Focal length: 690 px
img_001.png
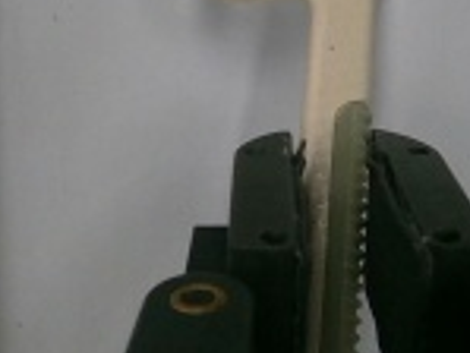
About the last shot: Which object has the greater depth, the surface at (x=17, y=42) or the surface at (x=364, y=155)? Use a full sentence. Of the surface at (x=17, y=42) and the surface at (x=364, y=155), the one farther from the camera is the surface at (x=17, y=42).
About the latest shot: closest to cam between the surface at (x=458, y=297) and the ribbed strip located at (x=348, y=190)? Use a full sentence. Of the ribbed strip located at (x=348, y=190) and the surface at (x=458, y=297), the one nearer the lens is the surface at (x=458, y=297).
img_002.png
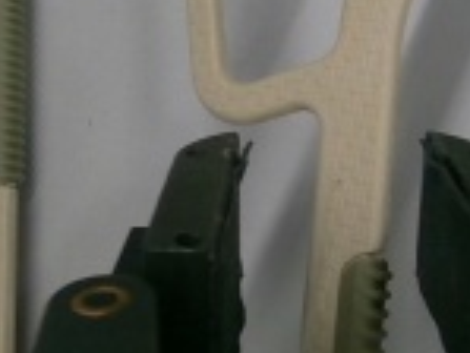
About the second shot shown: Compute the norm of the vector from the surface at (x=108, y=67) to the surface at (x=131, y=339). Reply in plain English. Straight-line distance, the surface at (x=108, y=67) to the surface at (x=131, y=339): 9.1 cm.
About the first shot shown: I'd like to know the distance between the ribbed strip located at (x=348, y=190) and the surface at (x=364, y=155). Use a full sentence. The direct distance between the ribbed strip located at (x=348, y=190) and the surface at (x=364, y=155) works out to 0.6 cm.
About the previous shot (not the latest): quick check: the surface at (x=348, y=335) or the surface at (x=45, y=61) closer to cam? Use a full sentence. Of the surface at (x=348, y=335) and the surface at (x=45, y=61), the shallower in depth is the surface at (x=348, y=335).
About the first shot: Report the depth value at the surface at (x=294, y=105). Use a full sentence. The surface at (x=294, y=105) has a depth from the camera of 13.0 cm.
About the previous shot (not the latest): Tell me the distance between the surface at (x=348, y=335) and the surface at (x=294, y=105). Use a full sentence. From the surface at (x=348, y=335) to the surface at (x=294, y=105) it is 5.5 cm.
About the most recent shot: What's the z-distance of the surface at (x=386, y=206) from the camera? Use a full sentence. The range from the camera to the surface at (x=386, y=206) is 8.1 cm.
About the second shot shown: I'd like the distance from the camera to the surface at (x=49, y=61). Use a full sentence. Judging by eye, the surface at (x=49, y=61) is 14.7 cm from the camera.
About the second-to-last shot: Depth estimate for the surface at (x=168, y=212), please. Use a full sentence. Seen from the camera, the surface at (x=168, y=212) lies at a depth of 13.0 cm.
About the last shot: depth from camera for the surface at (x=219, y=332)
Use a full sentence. The estimated depth of the surface at (x=219, y=332) from the camera is 7.2 cm.
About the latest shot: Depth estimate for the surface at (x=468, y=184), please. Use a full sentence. The scene depth at the surface at (x=468, y=184) is 7.9 cm.
